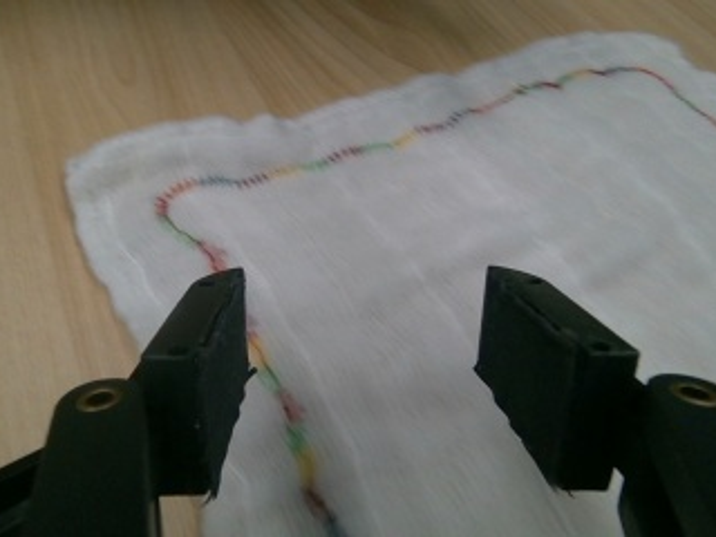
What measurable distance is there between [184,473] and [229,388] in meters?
0.02

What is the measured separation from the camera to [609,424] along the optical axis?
0.07 m

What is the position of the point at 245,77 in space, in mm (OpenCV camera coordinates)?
(-49, -82, 205)

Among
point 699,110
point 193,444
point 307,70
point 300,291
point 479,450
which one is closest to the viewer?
point 193,444

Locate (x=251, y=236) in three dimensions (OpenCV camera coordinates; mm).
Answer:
(-37, -11, 166)

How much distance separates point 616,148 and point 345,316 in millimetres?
143

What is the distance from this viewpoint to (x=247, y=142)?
0.613ft

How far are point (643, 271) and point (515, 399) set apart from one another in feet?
0.40

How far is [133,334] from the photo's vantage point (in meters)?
0.14

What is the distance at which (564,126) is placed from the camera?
0.22 meters

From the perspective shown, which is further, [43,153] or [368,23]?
[368,23]

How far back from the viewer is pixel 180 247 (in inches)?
6.28

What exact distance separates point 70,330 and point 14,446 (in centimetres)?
3.4

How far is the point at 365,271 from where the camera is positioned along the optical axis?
0.17 m

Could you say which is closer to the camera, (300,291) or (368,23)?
(300,291)

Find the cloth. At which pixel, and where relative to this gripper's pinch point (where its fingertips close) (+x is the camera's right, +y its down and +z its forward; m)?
(477, 191), offset (0.045, -0.036, 0.078)

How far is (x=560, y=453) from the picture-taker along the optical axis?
0.247 feet

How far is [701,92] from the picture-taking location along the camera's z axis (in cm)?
24.1
